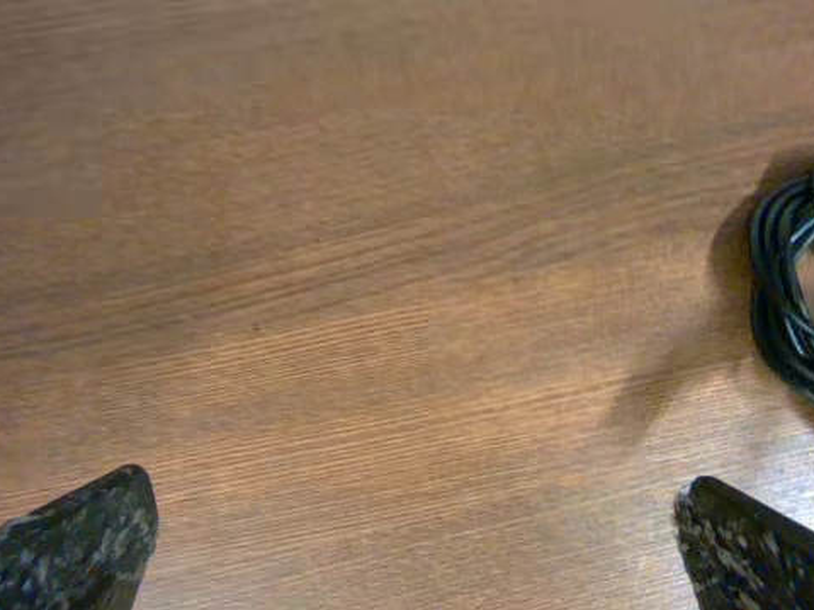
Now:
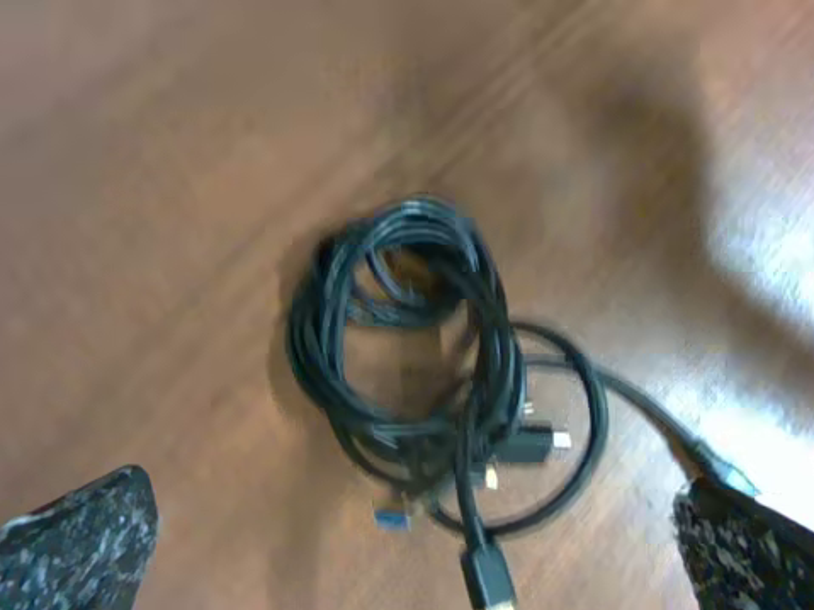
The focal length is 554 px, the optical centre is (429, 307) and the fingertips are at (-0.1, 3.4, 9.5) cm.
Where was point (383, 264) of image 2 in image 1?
out of view
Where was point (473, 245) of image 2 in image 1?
out of view
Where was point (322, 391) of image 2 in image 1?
[770, 270]
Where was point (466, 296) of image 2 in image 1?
out of view
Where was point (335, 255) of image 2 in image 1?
out of view
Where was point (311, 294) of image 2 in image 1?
[806, 192]
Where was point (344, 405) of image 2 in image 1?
[785, 292]
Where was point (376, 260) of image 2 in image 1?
out of view
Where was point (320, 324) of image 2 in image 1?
[801, 219]
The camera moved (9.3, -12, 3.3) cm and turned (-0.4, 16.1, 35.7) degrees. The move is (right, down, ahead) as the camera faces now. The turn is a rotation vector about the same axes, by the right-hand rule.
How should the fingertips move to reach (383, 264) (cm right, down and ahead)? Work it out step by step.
Match in image 1: out of view, so can't triangulate
Estimated depth: about 26.0 cm
Right of the camera = (x - centre x) * depth / focal length = (383 - 429) * 26.0 / 554 = -2.2 cm
Down from the camera = (y - centre y) * depth / focal length = (264 - 307) * 26.0 / 554 = -2.0 cm
Offset = (right, down, depth) - fingertips = (-2.2, -2.0, 26.0) - (-0.1, 3.4, 9.5) = (-2.1, -5.4, 16.5) cm
Would closing now pinch that exact spot? no
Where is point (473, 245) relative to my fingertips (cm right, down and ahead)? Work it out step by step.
Match in image 1: out of view, so can't triangulate
Estimated depth: about 26.2 cm
Right of the camera = (x - centre x) * depth / focal length = (473 - 429) * 26.2 / 554 = 2.1 cm
Down from the camera = (y - centre y) * depth / focal length = (245 - 307) * 26.2 / 554 = -2.9 cm
Offset = (right, down, depth) - fingertips = (2.1, -2.9, 26.2) - (-0.1, 3.4, 9.5) = (2.2, -6.3, 16.7) cm
Would closing now pinch that exact spot? no
